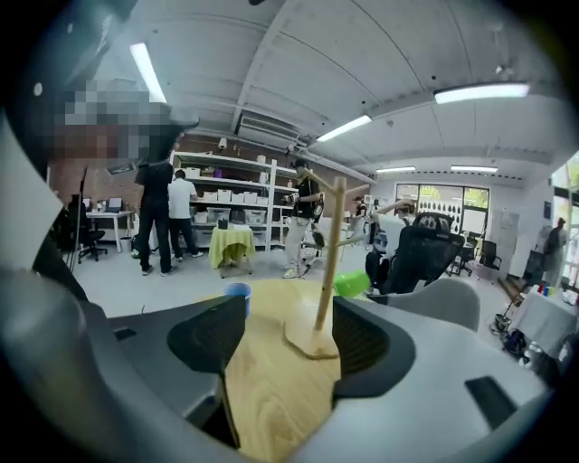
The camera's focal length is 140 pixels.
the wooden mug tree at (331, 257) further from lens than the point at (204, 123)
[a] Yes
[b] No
[b]
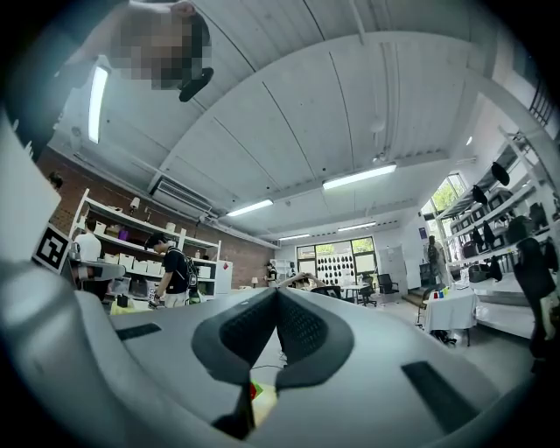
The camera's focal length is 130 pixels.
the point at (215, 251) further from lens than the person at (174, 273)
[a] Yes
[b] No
[a]
